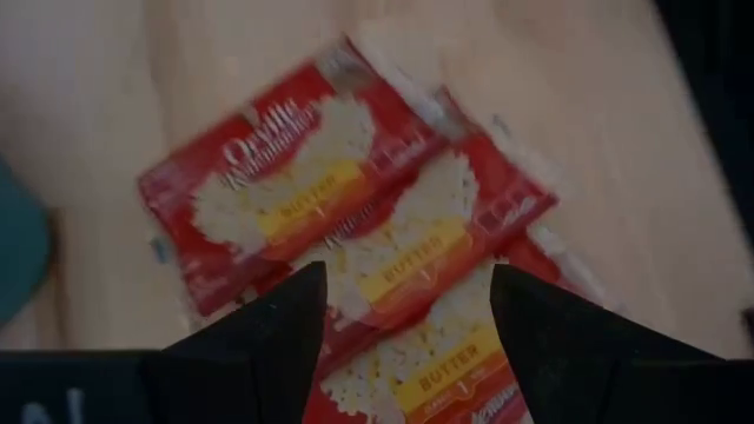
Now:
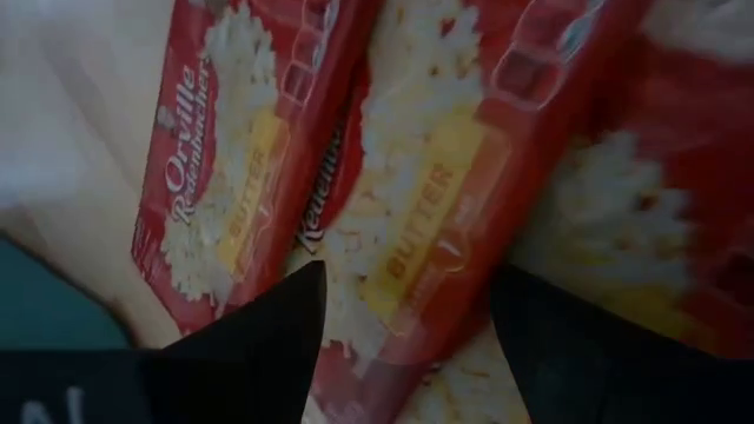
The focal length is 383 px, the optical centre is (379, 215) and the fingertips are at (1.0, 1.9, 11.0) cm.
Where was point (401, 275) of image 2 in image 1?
[391, 280]
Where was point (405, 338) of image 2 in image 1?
[382, 314]
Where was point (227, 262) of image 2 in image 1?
[268, 229]
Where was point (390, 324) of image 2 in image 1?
[373, 303]
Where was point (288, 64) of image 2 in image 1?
[380, 151]
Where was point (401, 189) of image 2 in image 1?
[408, 239]
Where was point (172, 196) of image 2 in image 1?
[226, 164]
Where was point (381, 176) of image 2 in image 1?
[399, 228]
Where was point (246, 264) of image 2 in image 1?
[289, 235]
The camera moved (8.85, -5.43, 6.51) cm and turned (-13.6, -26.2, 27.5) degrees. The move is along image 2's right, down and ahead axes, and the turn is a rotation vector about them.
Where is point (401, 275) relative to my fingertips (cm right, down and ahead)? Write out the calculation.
Same point in image 1: (391, 280)
Lens distortion: small
Without the rotation = (391, 280) rotated by (13.6, 26.2, -27.5) degrees = (586, 132)
Shift in x = 586 - 401 = 185 px
Pixels from centre = 586 - 379 = 207 px
Depth = (focal length * move right - pixels from centre * move ahead) / shift = (383 * 8.85 - 207 * 6.51) / 185 = (3389.55 - 1347.57) / 185 = 2041.98 / 185 = 11.0 cm
Right of the camera = (x - centre x) * depth / focal length = (401 - 379) * 11.0 / 383 = 0.6 cm
Down from the camera = (y - centre y) * depth / focal length = (275 - 215) * 11.0 / 383 = 1.7 cm
From the fingertips = (right, down, depth) - fingertips = (0.6, 1.7, 11.0) - (1.0, 1.9, 11.0) = (-0.4, -0.2, 0.0) cm
Between the fingers? yes
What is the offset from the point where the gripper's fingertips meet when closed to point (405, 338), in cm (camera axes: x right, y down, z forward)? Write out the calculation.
Same point in image 1: (382, 314)
Lens distortion: small
Without the rotation = (382, 314) rotated by (13.6, 26.2, -27.5) degrees = (592, 171)
Shift in x = 592 - 405 = 187 px
Pixels from centre = 592 - 379 = 213 px
Depth = (focal length * move right - pixels from centre * move ahead) / shift = (383 * 8.85 - 213 * 6.51) / 187 = (3389.55 - 1386.63) / 187 = 2002.92 / 187 = 10.7 cm
Right of the camera = (x - centre x) * depth / focal length = (405 - 379) * 10.7 / 383 = 0.7 cm
Down from the camera = (y - centre y) * depth / focal length = (338 - 215) * 10.7 / 383 = 3.4 cm
From the fingertips = (right, down, depth) - fingertips = (0.7, 3.4, 10.7) - (1.0, 1.9, 11.0) = (-0.3, 1.5, -0.3) cm
Between the fingers? maybe
